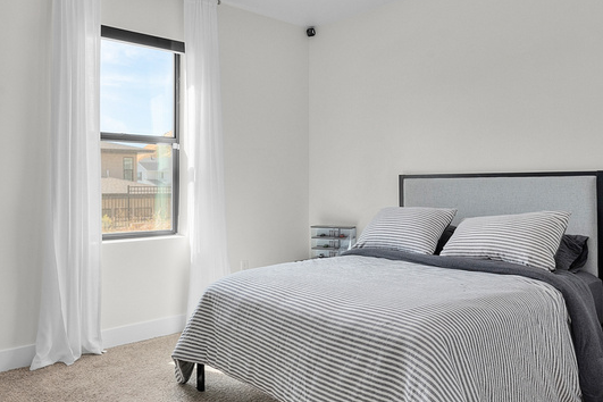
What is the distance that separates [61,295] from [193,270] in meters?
1.03

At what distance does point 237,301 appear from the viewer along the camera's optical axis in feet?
8.60

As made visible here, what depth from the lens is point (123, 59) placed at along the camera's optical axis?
374cm

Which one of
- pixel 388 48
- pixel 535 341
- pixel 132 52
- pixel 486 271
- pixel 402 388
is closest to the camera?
pixel 402 388

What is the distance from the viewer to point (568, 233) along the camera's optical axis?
3.46m

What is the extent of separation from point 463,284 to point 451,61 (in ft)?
6.78

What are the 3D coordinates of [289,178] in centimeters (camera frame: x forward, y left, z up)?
(489, 13, 21)

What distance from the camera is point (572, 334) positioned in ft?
9.01

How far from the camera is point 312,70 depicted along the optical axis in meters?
5.06

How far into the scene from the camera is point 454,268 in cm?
314

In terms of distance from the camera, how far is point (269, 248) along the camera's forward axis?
474 centimetres

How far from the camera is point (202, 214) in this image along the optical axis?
13.2 ft

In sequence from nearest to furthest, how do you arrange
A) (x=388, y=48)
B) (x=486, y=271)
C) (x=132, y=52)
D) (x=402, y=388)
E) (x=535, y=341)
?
(x=402, y=388) < (x=535, y=341) < (x=486, y=271) < (x=132, y=52) < (x=388, y=48)

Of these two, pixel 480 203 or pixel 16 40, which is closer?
pixel 16 40

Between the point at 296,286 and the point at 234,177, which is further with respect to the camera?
the point at 234,177

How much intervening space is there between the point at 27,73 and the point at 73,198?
2.72 feet

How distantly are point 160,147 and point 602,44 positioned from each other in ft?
9.82

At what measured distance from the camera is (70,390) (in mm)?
2843

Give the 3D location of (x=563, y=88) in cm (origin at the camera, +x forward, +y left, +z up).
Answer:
(357, -165, 73)

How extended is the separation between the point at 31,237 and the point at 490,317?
2.63 meters

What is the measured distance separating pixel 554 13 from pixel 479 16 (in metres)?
0.51

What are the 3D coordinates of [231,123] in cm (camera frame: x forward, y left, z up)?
(439, 60, 65)

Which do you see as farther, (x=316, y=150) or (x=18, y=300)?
(x=316, y=150)
